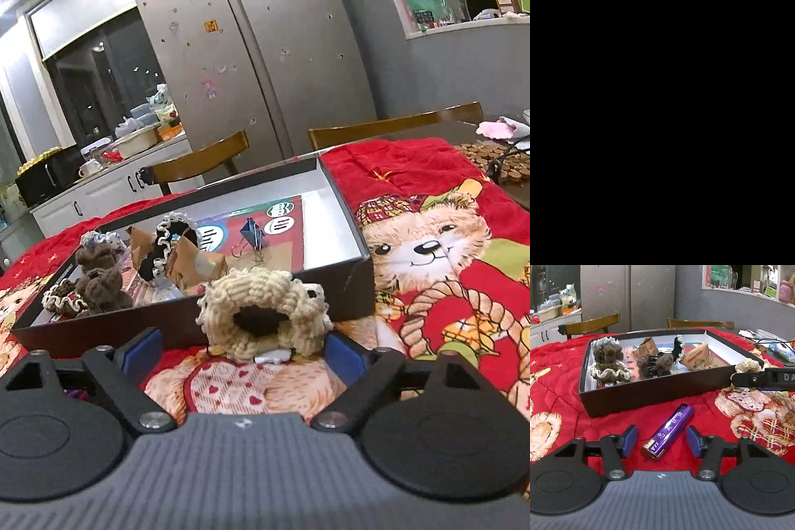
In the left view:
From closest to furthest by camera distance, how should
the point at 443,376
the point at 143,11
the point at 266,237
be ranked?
the point at 443,376 < the point at 266,237 < the point at 143,11

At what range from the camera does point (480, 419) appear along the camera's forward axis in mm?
48

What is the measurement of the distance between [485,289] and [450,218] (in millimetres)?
89

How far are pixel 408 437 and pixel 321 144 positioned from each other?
65.7cm

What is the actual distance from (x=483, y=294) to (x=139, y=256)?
0.965 feet

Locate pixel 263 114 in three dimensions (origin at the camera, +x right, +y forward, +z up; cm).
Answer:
(0.1, 128.6, 69.5)

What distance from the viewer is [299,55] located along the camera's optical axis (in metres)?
1.149

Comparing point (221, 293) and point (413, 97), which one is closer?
point (221, 293)

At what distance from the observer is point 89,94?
1.808 m

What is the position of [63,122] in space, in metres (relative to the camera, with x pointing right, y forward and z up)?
(-1.588, 1.826, 1.136)

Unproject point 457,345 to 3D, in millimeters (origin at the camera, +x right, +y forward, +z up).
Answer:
(104, 136, -43)

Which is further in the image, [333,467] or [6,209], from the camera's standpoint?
[6,209]

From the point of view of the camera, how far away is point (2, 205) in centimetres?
172.5

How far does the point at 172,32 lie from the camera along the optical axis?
3.396 feet

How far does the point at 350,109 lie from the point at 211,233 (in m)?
1.297

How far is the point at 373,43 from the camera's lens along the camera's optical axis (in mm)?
1087

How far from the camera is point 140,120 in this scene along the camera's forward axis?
5.944ft

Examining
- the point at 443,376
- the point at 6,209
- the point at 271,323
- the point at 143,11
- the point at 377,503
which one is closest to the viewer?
the point at 377,503

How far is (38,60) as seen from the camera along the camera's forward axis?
1476 millimetres

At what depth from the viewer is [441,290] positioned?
0.170 meters

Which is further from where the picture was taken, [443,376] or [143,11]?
[143,11]

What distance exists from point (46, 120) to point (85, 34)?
30.03 inches

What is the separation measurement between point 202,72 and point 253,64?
23.5 centimetres
